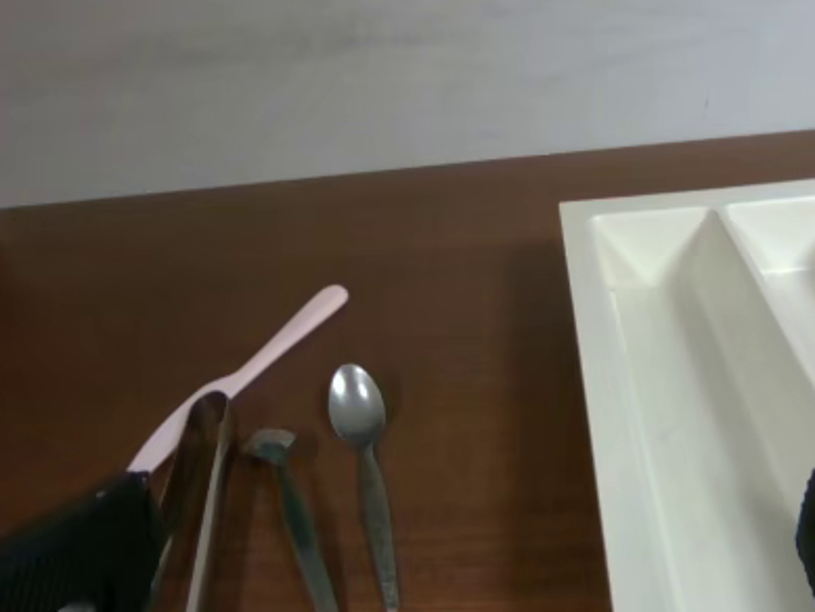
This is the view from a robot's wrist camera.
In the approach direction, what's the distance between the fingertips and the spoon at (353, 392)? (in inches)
7.9
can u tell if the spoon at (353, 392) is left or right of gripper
left
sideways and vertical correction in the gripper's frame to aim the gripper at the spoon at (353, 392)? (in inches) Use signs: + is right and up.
(-2.5, -5.1)
